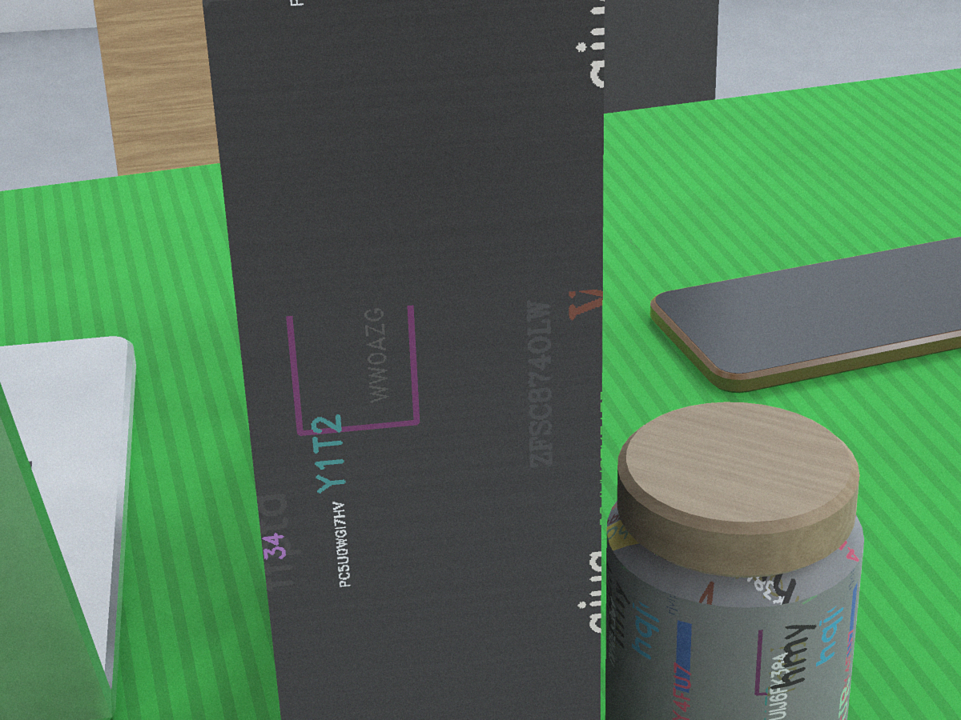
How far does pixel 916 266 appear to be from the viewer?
2.358ft

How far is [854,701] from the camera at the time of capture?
497 mm

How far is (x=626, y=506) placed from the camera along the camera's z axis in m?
0.401

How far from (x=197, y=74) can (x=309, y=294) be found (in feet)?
5.375

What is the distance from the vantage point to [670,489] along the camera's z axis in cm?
39.5

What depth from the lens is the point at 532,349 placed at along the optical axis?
0.268 meters

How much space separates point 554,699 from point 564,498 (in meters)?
0.042

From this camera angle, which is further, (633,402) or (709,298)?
(709,298)

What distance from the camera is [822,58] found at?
300.9cm

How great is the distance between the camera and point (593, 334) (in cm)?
26.9

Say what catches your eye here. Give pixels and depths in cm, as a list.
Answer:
- jar (732, 568): 38.7 cm

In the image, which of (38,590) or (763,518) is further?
(38,590)

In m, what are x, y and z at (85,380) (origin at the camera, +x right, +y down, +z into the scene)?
(-0.146, 0.008, 0.648)

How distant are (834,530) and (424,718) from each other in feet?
0.424

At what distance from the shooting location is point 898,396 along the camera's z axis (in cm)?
64.4

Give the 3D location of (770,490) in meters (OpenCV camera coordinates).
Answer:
(0.065, 0.029, 0.394)

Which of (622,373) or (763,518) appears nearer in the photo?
(763,518)

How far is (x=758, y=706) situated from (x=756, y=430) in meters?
0.064
